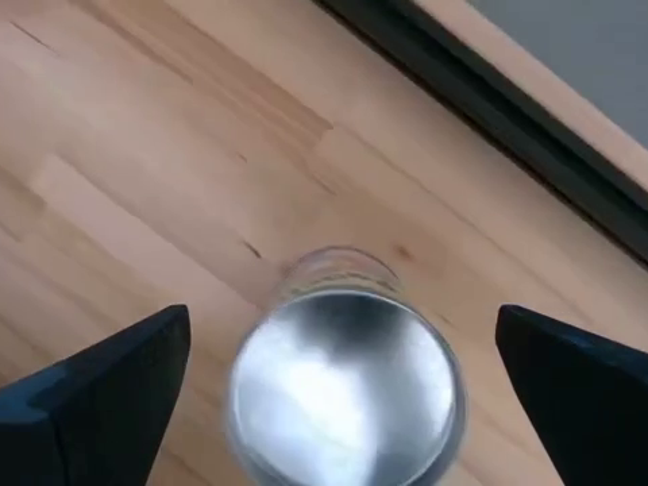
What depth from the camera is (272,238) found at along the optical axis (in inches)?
9.12

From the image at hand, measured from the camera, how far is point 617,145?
226mm

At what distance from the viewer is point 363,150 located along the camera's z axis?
23.0 cm

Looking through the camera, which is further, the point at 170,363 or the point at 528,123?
the point at 528,123

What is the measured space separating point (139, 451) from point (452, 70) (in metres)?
0.205

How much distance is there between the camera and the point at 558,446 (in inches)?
3.44

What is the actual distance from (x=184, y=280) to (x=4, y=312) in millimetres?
100

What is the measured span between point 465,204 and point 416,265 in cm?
4.1

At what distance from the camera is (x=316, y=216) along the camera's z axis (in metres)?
0.232

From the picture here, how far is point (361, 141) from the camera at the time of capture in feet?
0.752

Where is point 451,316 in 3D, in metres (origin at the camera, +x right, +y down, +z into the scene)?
(0.069, 0.040, 0.239)

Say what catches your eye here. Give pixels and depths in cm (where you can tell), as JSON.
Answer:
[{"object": "can", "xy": [346, 385]}, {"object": "desk", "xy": [42, 149], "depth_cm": 22.2}]

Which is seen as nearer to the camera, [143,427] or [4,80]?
[143,427]

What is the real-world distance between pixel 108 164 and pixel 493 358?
9.11 inches

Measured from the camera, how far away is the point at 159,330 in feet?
0.287

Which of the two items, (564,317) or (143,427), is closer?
(143,427)

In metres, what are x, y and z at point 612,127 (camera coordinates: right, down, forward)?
(0.147, -0.059, 0.226)

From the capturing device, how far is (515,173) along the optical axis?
0.231 meters
